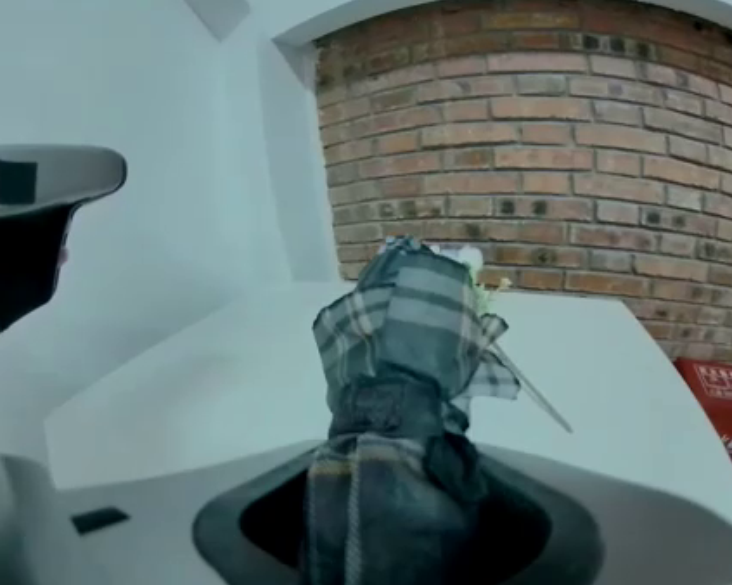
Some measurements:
The estimated depth of the surface at x=232, y=134 from the camera is 61.8 cm.
From the viewpoint of this photo, the umbrella at x=391, y=409 is 7.6 cm away.
Out of the surface at x=286, y=123 and the surface at x=558, y=428, closest to the camera is the surface at x=558, y=428.
The estimated depth of the surface at x=201, y=213 from the camera is 61.3 cm.
The surface at x=253, y=239 appears at a camera distance of 70.8 cm.
The camera sees the surface at x=622, y=237 at a depth of 45.1 cm.
The z-distance from the camera to the surface at x=295, y=440 is 21.5 cm.
